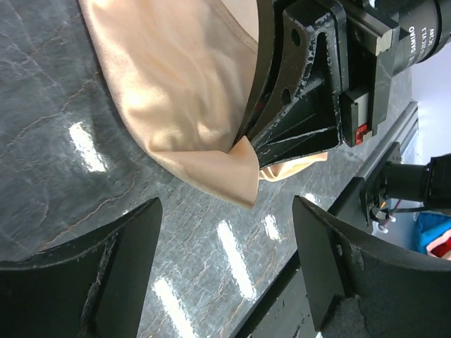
> What forward distance along the tool axis separates the fingertips from the cloth located at column 177, row 60? A rough figure will do. Don't use digits.
Eight centimetres
> how much left or right till im lined up with the cloth located at column 177, row 60
A rough figure will do. Don't use digits.
Left: three centimetres
